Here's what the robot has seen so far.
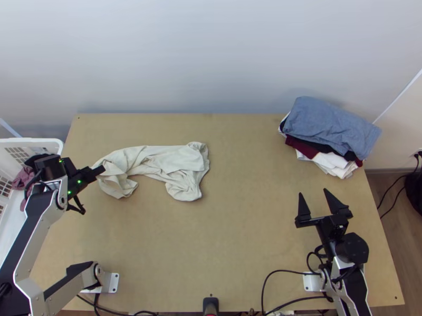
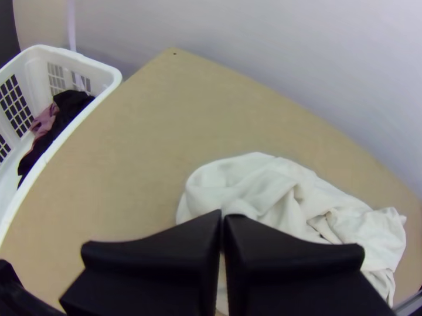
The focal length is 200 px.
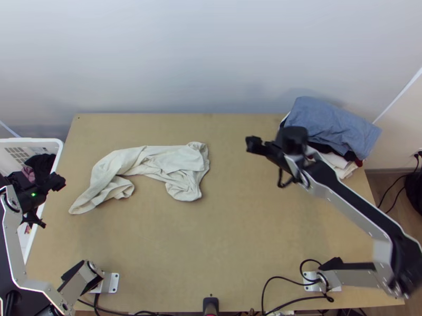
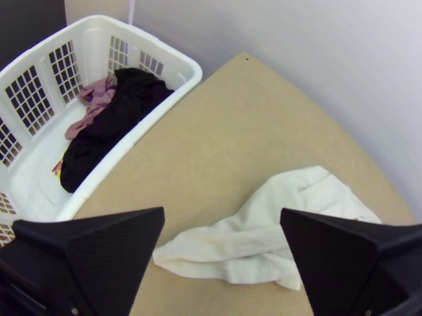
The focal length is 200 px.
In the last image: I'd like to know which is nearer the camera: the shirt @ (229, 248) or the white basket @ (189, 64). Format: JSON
{"answer": "shirt"}

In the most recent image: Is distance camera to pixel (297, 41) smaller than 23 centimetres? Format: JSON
{"answer": false}

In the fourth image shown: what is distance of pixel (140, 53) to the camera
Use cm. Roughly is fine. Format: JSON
{"answer_cm": 43}

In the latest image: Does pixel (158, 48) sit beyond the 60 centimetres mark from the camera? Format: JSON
{"answer": false}

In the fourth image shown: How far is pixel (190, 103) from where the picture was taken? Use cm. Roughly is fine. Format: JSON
{"answer_cm": 33}

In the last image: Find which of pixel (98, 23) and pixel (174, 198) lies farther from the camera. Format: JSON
{"answer": "pixel (98, 23)"}

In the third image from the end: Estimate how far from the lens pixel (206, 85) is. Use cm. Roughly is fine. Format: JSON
{"answer_cm": 36}

